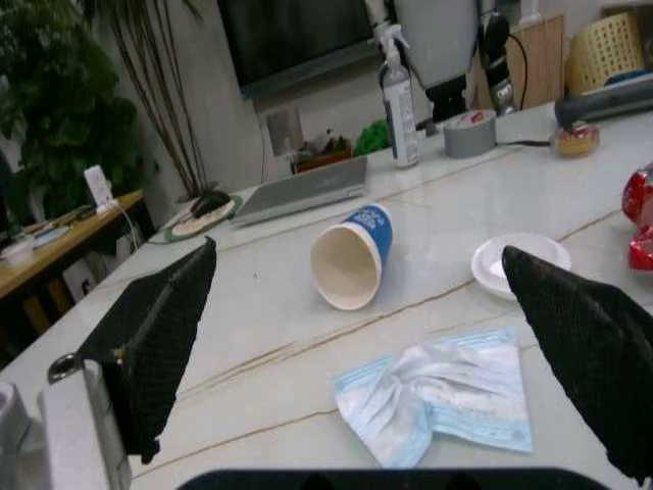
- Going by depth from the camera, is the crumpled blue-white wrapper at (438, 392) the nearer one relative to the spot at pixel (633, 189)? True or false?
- true
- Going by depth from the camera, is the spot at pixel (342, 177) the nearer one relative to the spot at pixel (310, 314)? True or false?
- false
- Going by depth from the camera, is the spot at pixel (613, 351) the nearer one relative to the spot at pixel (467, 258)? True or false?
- true
